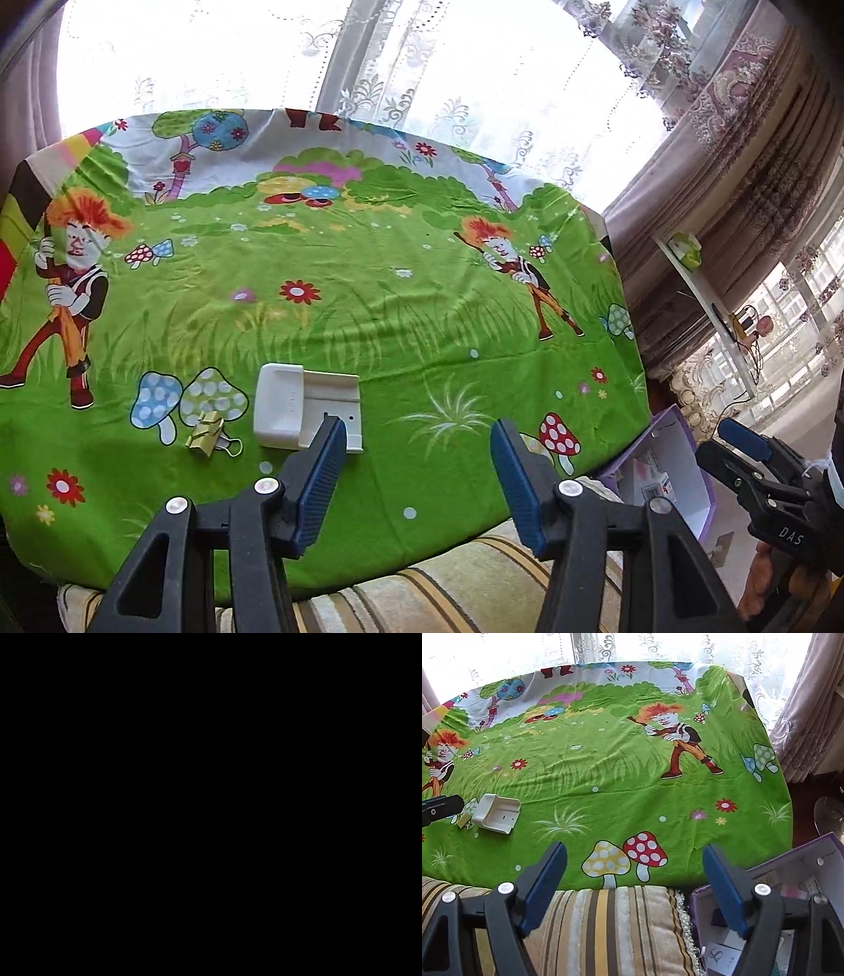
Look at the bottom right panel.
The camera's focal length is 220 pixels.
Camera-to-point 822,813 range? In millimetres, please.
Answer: 952 millimetres.
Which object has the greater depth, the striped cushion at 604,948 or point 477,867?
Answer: Point 477,867 is deeper.
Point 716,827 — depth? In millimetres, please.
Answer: About 313 millimetres from the camera.
